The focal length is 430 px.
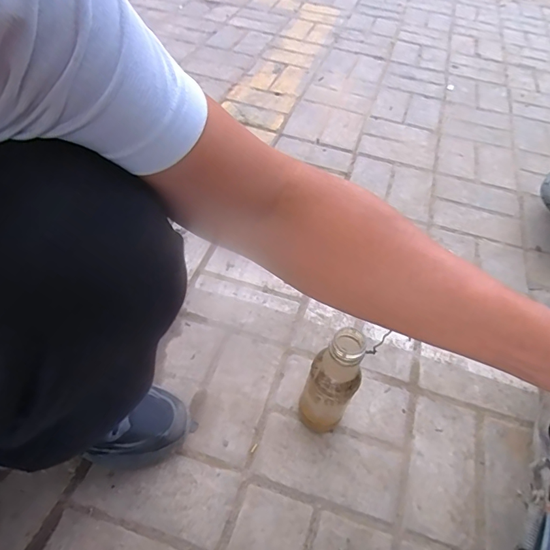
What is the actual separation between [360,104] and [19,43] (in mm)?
1182

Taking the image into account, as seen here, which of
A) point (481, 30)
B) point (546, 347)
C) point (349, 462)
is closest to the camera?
point (546, 347)

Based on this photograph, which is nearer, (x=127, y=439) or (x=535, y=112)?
(x=127, y=439)

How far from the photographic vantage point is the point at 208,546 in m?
0.499

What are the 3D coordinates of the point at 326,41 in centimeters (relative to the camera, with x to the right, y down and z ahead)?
(17.9, -81.7, 150.6)

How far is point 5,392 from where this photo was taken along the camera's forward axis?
243mm

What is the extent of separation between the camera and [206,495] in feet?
1.748

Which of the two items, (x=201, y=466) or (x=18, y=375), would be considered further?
(x=201, y=466)

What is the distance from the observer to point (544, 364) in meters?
0.270

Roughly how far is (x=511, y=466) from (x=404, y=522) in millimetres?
175

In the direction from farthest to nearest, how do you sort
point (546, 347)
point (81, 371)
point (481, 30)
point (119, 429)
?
point (481, 30) → point (119, 429) → point (546, 347) → point (81, 371)

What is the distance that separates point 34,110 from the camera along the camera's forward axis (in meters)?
0.182

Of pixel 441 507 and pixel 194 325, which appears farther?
pixel 194 325

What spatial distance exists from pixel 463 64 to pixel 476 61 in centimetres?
7.2

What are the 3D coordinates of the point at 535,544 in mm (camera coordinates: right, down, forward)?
(208, 215, 343)

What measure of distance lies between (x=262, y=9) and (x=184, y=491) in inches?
67.83

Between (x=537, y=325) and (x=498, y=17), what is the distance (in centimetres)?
207.6

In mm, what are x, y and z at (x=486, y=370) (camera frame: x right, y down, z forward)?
(333, 151, 678)

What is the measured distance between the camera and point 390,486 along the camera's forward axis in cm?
55.5

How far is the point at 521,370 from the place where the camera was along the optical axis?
0.283m

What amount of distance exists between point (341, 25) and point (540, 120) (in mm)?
787

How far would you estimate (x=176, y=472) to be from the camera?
546 millimetres

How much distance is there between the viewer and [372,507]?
0.536 meters
